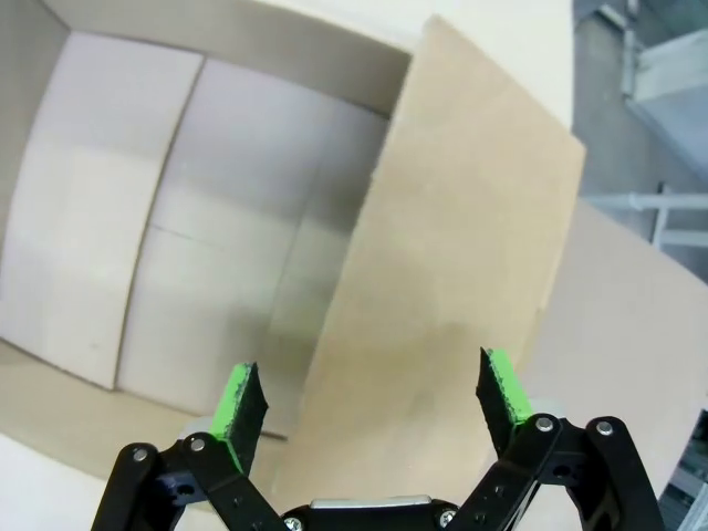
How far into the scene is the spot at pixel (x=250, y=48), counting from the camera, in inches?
8.3 in.
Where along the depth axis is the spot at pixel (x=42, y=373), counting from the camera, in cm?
22.2 cm.
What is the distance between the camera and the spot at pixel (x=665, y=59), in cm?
112.1 cm.
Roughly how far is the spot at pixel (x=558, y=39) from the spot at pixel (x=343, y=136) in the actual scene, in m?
0.155 m.
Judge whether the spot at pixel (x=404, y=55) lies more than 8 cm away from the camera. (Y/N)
Y.
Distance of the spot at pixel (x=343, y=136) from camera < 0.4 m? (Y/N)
Y.
